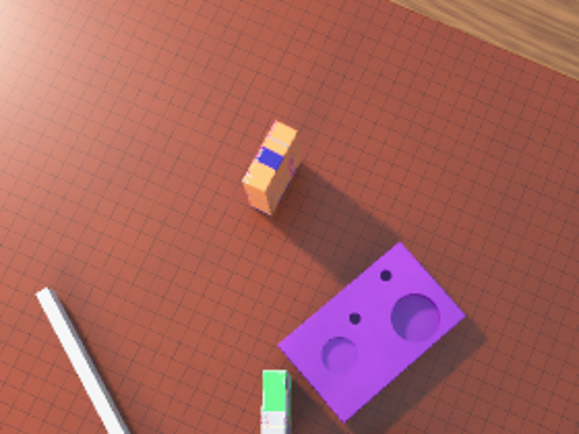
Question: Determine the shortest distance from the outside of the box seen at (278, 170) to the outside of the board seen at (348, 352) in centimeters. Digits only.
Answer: 8.3

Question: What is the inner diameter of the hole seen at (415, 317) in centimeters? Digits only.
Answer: 3.8

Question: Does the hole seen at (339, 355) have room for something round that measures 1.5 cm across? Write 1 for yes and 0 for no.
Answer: 1

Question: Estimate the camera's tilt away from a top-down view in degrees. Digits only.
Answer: 15

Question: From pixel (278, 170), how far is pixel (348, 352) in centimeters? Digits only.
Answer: 14.6

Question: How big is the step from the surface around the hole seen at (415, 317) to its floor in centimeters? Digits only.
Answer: 1.1

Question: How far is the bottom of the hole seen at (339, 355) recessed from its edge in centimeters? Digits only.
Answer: 0.4

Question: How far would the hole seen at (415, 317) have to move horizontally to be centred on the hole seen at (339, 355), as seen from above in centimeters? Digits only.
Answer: 6.4

